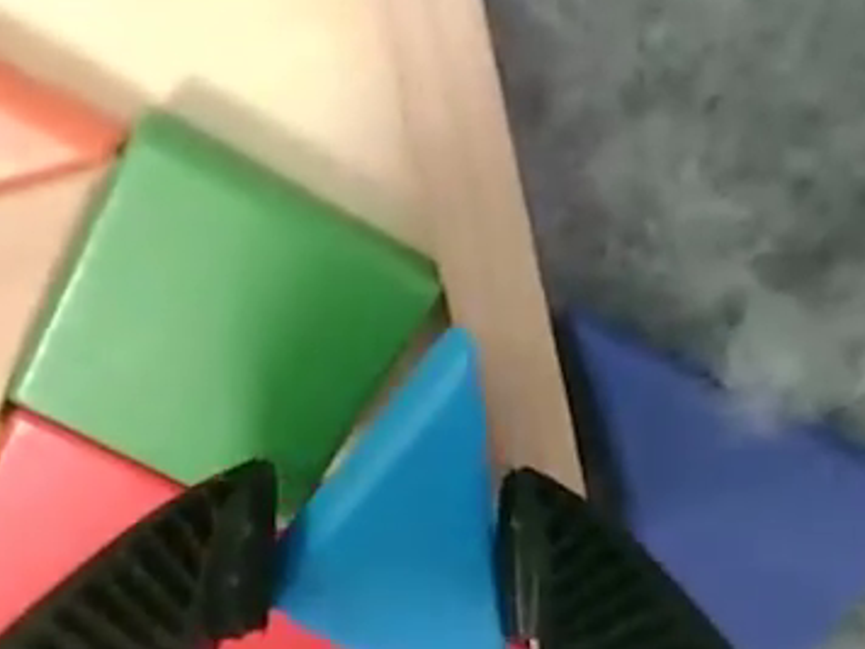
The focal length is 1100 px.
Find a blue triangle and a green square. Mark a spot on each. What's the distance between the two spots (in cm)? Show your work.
Blue triangle: pixel (387, 552), depth ≈ 13.0 cm
Green square: pixel (227, 322), depth ≈ 13.1 cm
Difference across the image ≈ 3.3 cm
Depth difference = 13.1 - 13.0 = 0.1 cm
Distance = √(difference across the image² + depth difference²) = √(3.3² + 0.1²) = 3.3 cm
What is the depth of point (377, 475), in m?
0.127
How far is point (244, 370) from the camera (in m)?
0.133
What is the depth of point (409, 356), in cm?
13.6
